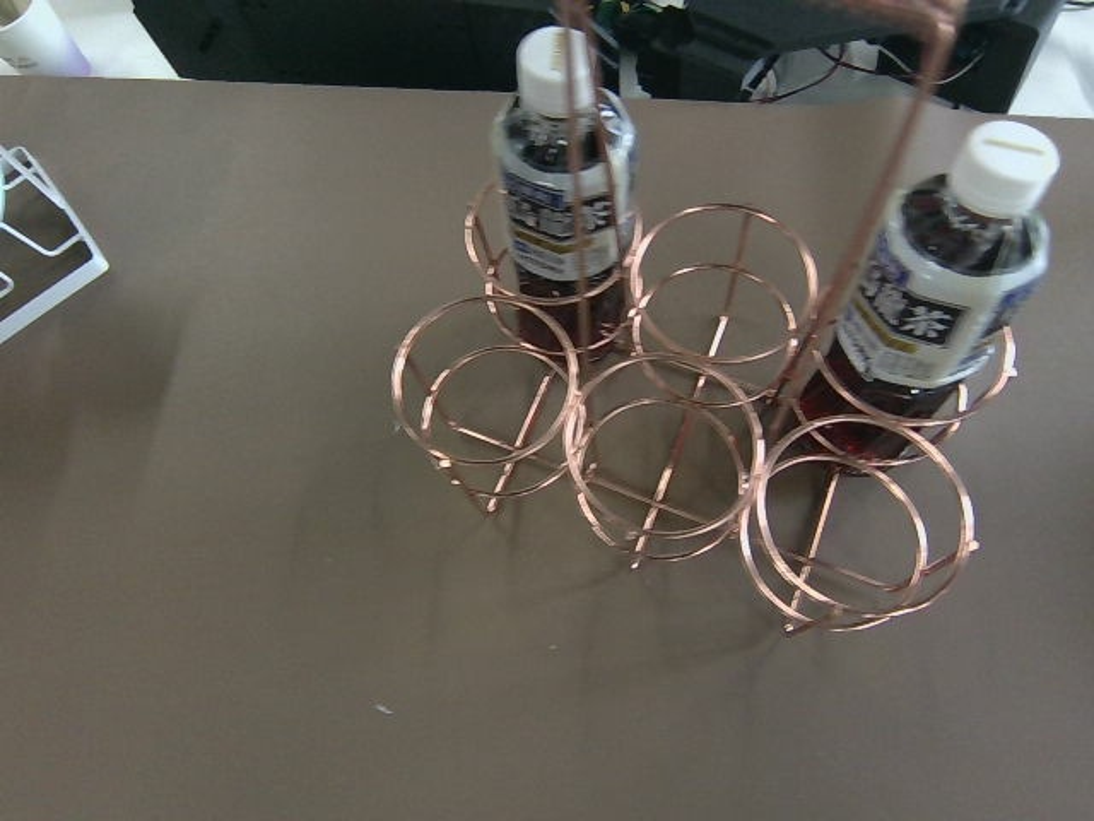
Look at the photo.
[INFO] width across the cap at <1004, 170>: 1.3 in
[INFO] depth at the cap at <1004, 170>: 10.6 in
